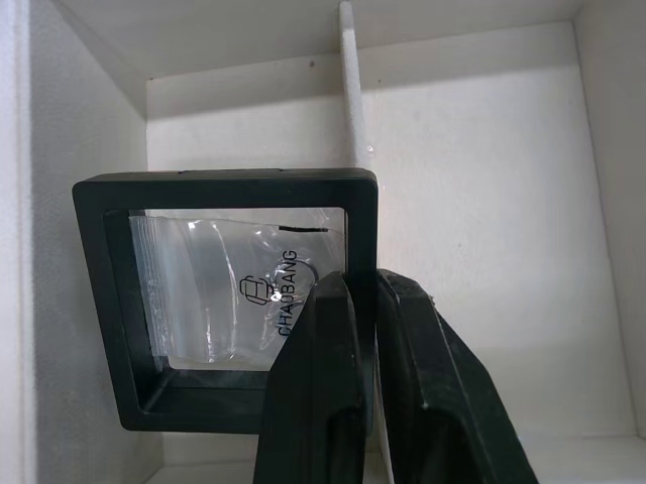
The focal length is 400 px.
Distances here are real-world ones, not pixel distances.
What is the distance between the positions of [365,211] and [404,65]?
0.077 meters

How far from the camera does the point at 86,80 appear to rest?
11.7cm

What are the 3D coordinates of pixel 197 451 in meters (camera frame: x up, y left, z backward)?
(-0.075, 0.044, -0.140)

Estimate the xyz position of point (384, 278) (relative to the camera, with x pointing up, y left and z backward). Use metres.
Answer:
(-0.009, -0.014, -0.089)

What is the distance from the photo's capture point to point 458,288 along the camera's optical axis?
133mm

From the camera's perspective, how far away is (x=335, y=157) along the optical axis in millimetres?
141

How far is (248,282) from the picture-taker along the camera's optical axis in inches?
4.19

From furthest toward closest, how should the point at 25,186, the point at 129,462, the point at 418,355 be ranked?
the point at 129,462 > the point at 25,186 > the point at 418,355

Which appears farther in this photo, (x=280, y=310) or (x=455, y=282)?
(x=455, y=282)

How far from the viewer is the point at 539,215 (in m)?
0.132

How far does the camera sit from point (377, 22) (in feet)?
0.415

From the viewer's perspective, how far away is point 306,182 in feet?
0.285

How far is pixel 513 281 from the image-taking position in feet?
0.436

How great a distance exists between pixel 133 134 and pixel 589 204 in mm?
158

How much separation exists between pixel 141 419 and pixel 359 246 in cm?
7.4

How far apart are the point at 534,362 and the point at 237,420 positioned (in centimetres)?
9.6

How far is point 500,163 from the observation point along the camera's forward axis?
0.136m

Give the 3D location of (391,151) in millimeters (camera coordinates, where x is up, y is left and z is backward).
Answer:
(31, -24, -139)

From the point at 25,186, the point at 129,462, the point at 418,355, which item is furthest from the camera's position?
the point at 129,462

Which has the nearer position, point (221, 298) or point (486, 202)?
point (221, 298)

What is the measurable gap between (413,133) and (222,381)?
0.330 ft

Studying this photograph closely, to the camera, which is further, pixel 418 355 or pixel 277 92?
pixel 277 92

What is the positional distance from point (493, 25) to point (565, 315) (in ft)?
0.331
